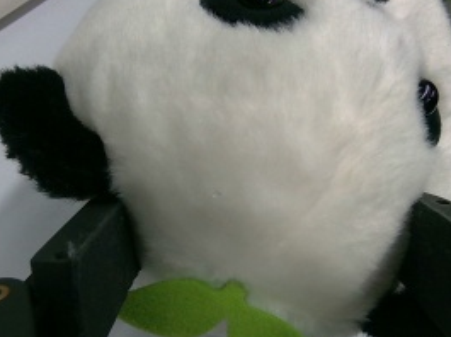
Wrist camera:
If the black ear at pixel (57,148) is dragged toward the panda plush at pixel (249,104), which side of the black ear at pixel (57,148) leads, left or right? Right
If the green felt leaf at pixel (174,308) were nudged slightly to the left in the image, would the gap between it and the black ear at pixel (57,148) in the photo shrink? Yes
Seen from the camera, does reaching the panda plush at pixel (249,104) from its left put the hand between the green felt leaf at pixel (174,308) and the panda plush at pixel (249,104)? Yes
